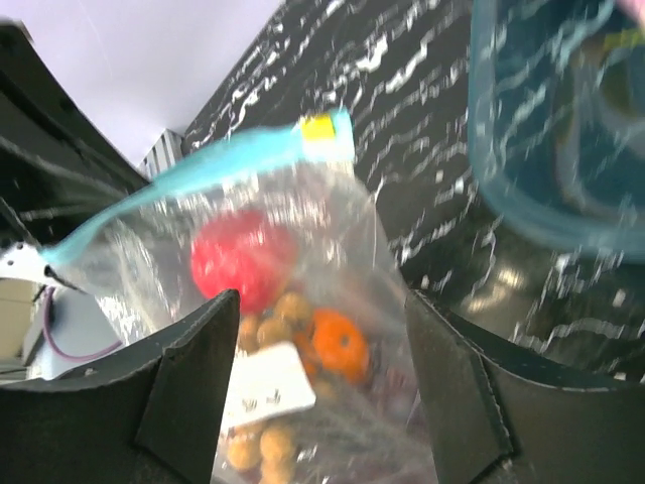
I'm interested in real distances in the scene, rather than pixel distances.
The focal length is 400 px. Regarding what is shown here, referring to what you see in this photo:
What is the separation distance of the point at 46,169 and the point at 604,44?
1.173 feet

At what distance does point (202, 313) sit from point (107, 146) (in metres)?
0.130

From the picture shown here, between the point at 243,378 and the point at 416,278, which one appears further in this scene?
the point at 416,278

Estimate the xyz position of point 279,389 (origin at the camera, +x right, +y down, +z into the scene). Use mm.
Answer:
(-26, 78, 216)

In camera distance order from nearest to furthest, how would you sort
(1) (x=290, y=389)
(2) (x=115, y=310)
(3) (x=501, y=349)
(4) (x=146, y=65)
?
(3) (x=501, y=349) < (1) (x=290, y=389) < (2) (x=115, y=310) < (4) (x=146, y=65)

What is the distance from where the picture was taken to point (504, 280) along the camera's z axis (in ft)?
0.911

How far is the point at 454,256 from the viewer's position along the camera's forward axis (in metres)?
0.306

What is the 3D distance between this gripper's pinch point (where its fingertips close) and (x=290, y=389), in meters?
0.089

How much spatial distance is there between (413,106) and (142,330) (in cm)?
29.6

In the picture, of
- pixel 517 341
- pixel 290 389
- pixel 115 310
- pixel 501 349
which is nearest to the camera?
pixel 501 349

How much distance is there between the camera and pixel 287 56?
0.523 metres

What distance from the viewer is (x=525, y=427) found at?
61mm

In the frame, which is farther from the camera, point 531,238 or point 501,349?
point 531,238

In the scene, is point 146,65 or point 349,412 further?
point 146,65

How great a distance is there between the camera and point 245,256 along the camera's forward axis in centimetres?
19.2

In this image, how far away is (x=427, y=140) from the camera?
1.144 ft

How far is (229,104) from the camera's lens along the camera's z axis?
586 mm

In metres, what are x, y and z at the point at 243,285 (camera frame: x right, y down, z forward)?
(-0.042, 0.020, 0.198)

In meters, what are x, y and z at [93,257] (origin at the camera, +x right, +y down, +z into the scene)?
(-0.127, 0.006, 0.214)

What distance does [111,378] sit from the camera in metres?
0.067

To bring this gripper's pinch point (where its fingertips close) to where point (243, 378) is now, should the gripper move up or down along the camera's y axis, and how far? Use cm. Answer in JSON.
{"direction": "down", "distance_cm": 5.5}

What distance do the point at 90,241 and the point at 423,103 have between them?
29.5 centimetres

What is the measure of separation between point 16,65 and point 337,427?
245 millimetres

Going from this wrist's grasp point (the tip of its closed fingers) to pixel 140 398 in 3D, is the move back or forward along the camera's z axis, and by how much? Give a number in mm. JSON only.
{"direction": "back", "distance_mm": 79}

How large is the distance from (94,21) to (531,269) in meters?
0.634

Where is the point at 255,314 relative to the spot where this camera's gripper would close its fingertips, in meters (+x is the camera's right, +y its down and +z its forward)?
(-0.036, 0.016, 0.059)

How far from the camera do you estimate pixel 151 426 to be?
0.244 feet
